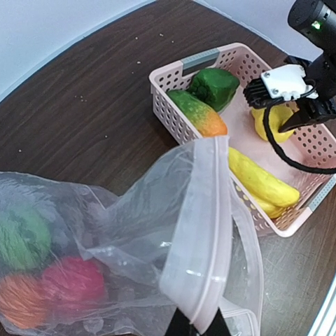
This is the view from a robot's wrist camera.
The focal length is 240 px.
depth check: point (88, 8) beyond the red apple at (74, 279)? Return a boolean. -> True
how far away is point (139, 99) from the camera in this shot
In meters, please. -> 0.408m.
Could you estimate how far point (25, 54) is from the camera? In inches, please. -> 15.5in.
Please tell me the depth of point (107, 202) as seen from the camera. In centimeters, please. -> 32.4cm.
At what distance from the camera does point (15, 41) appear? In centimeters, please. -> 35.2cm.
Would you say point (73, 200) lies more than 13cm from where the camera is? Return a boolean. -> True
